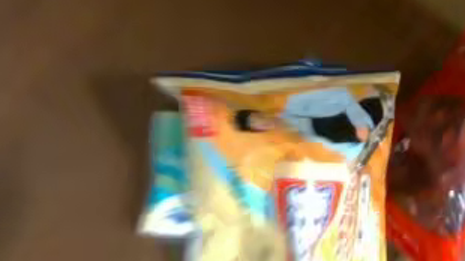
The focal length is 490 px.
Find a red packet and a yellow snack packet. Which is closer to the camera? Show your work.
Red packet: at (464, 155), depth ~ 28.0 cm
Yellow snack packet: at (284, 228), depth ~ 22.8 cm
Compare the depths: 22.8 < 28.0
Closer to the camera: yellow snack packet
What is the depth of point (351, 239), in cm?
23.0
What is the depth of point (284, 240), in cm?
22.8
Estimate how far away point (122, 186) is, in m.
0.305
